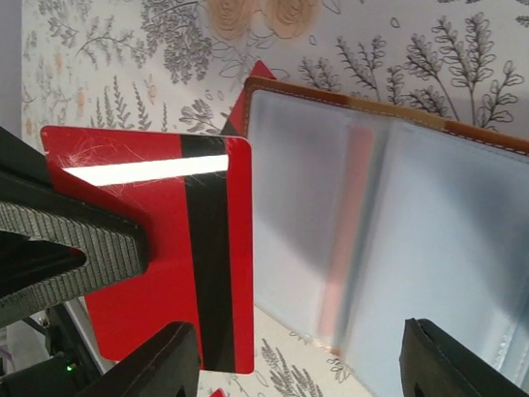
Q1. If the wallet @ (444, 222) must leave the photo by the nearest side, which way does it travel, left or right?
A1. right

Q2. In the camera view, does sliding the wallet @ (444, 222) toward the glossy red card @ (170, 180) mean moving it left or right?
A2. left

